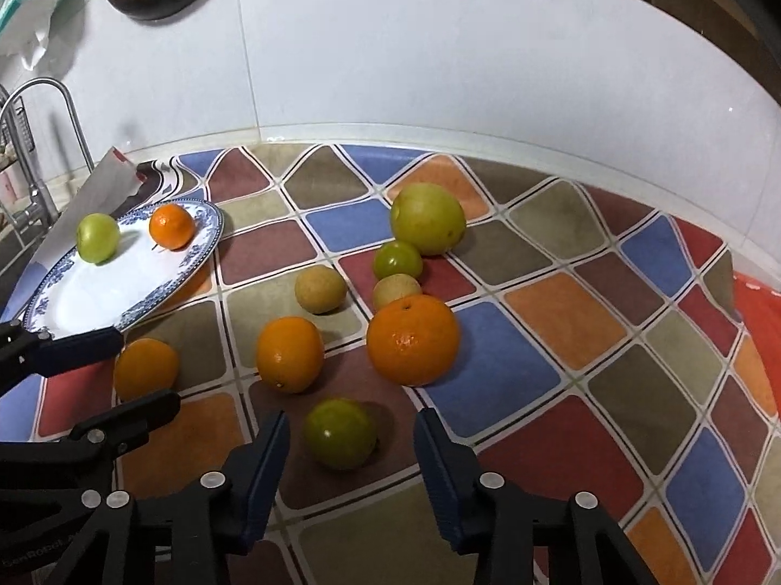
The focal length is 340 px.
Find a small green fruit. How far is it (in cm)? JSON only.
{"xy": [340, 433], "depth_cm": 11.7}
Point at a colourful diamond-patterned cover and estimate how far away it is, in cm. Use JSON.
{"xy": [537, 344], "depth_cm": 16.4}
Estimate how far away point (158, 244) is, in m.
0.24
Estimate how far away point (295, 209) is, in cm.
28.3
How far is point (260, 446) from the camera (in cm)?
9.1
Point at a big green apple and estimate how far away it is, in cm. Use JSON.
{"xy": [427, 217], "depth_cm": 19.3}
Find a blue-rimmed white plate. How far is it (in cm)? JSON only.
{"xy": [92, 300], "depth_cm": 21.9}
